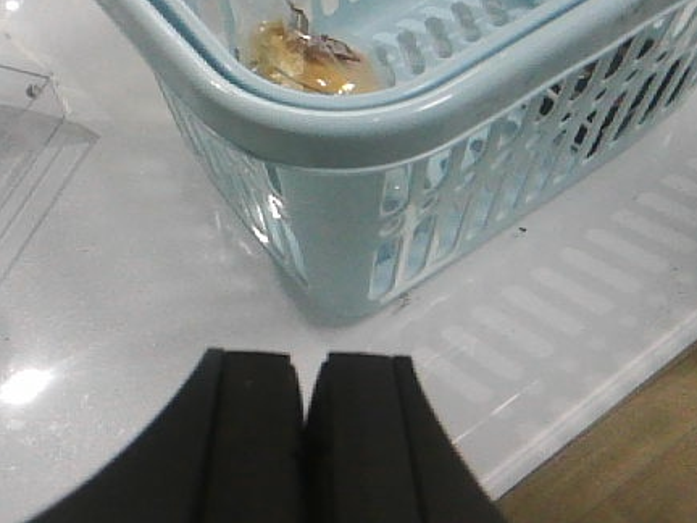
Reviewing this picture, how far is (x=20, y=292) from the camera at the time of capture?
0.410 meters

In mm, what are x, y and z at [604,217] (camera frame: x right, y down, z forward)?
(135, -24, 426)

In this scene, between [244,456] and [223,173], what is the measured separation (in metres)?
0.312

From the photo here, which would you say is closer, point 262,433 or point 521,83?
point 262,433

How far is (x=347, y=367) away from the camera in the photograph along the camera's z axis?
11.0cm

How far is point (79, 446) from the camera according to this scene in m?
0.366

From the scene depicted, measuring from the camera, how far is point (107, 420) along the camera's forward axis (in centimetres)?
37.2

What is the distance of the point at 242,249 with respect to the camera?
420 mm

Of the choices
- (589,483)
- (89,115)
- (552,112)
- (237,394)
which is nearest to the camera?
(237,394)

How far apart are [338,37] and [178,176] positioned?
0.438 ft

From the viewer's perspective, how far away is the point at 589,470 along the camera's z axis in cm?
111.8

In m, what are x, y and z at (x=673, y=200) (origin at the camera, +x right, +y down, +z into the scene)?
(0.172, -0.032, 0.430)

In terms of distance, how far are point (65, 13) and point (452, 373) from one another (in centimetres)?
35.6

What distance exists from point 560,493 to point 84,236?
86.5 centimetres

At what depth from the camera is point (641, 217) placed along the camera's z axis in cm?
42.5

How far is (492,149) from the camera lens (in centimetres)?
31.6

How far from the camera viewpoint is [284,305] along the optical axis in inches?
15.82

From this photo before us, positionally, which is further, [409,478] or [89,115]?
[89,115]

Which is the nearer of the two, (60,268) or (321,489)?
(321,489)

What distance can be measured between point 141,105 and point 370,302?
0.204 metres

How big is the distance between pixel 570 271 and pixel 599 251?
0.80 inches

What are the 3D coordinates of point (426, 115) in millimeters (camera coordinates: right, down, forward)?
(22, -42, 228)

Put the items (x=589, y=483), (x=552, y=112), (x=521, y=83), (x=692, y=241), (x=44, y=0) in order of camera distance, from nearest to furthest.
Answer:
(x=521, y=83), (x=552, y=112), (x=692, y=241), (x=44, y=0), (x=589, y=483)
